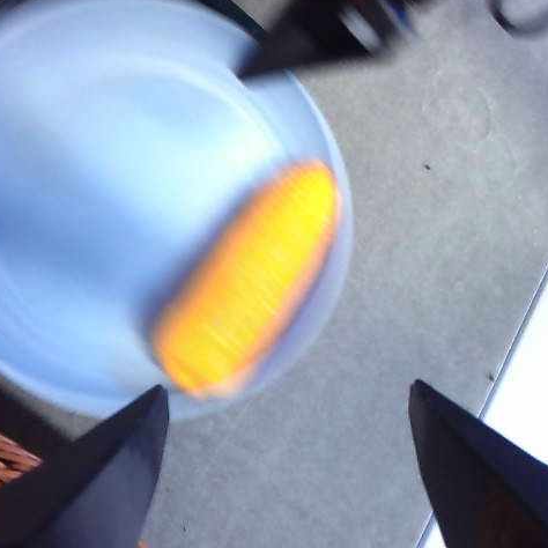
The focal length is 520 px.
<question>Determine the axial distance between the fingertips and the orange-yellow corn at (239, 300).
a) 22.4 inches
b) 11.6 inches
c) 6.0 inches</question>
<answer>c</answer>
<question>How far left or right should I steer the arm to line up with the orange-yellow corn at (239, 300)?
a) right by 1.1 inches
b) left by 1.1 inches</question>
<answer>b</answer>
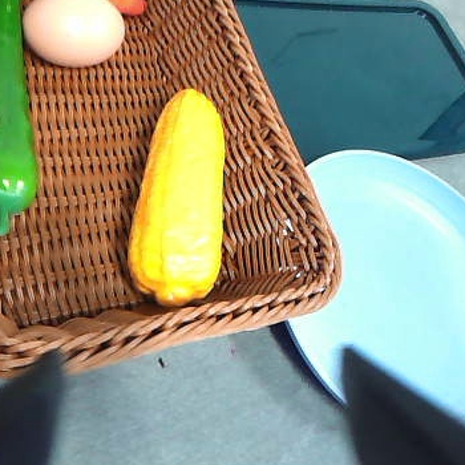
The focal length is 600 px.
<question>Determine the axial distance between the fingertips and the green pepper at (3, 161).
a) 13.2 inches
b) 3.7 inches
c) 7.0 inches</question>
<answer>c</answer>
<question>How far left or right should I steer the arm to line up with the egg at (75, 28)?
a) right by 3.0 inches
b) left by 3.0 inches</question>
<answer>b</answer>
